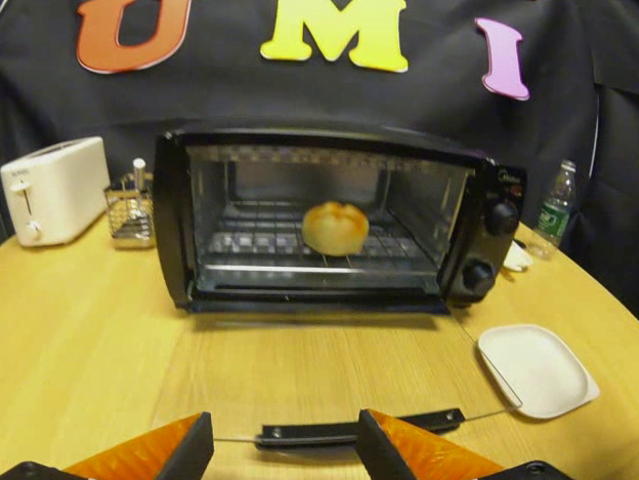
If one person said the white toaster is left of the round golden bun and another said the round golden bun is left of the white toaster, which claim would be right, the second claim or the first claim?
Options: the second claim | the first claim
the first claim
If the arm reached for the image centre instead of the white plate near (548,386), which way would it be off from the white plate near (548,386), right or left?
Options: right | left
left
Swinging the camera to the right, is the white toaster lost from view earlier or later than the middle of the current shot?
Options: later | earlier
earlier
